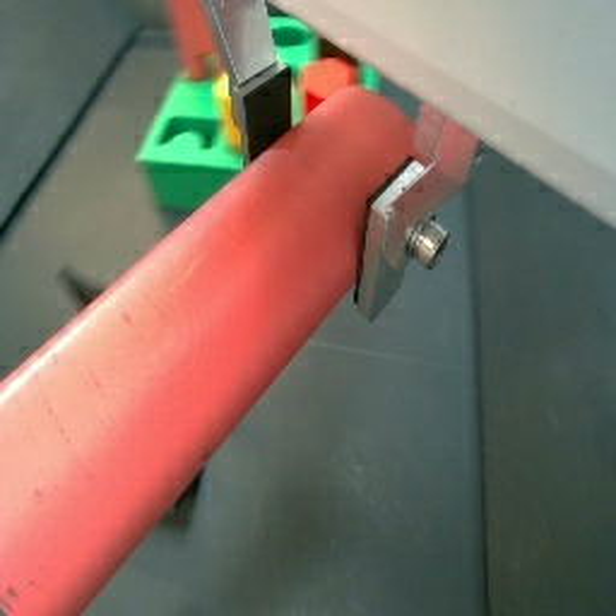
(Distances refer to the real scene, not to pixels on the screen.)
(1) Checking: how far is the point at column 301, row 27 from the point at column 212, row 540? Round it. Spell it out.
Solution: forty-five centimetres
(2) Is the point at column 455, row 496 more distant from the camera than 40 centimetres? (Y/N)
Solution: N
(3) does the point at column 212, row 540 sit further than 18 centimetres away from the lens
(Y/N)
Solution: Y
(4) Please determine how far apart the point at column 126, row 374 and the point at column 455, row 496 are. Round it. Spell it out.
Solution: twenty-five centimetres
(5) How far does the camera sit from the point at column 405, row 323? Round it. Spell it out.
Solution: thirty-four centimetres
